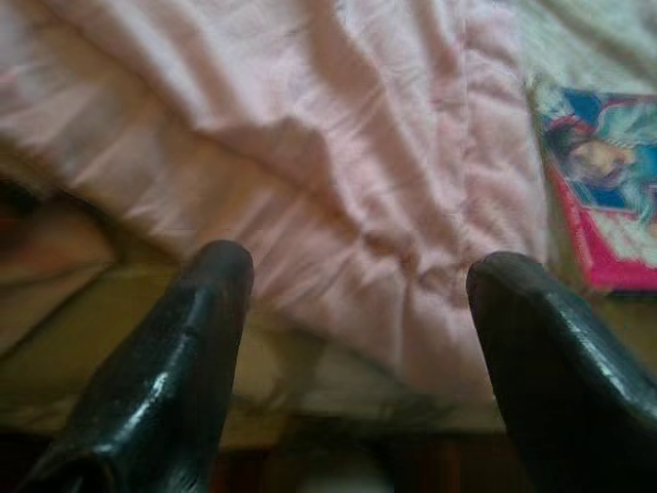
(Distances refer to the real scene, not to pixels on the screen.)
The distance of the point at x=570, y=300 from the point at x=70, y=145 is about 164 mm.
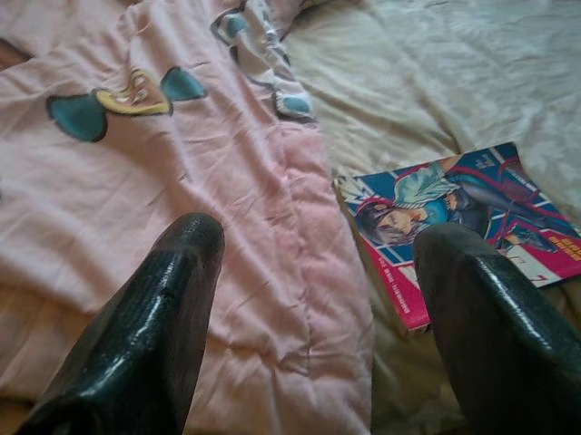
The distance of the point at x=441, y=339 from the point at x=96, y=183 is about 255 mm.
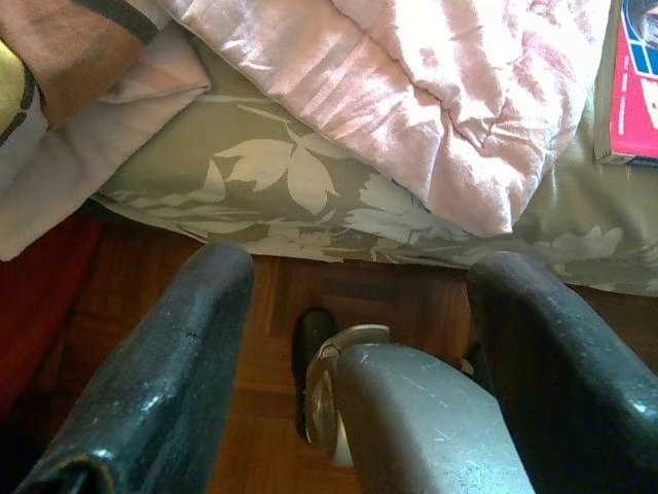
The distance of the point at x=43, y=326 from the point at x=166, y=48 is about 521 mm.
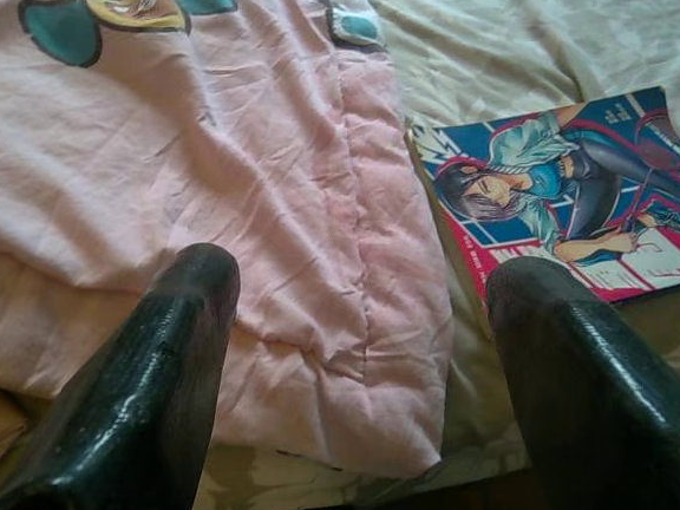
The distance of the point at x=531, y=457 from the point at x=7, y=464 is about 224 mm.
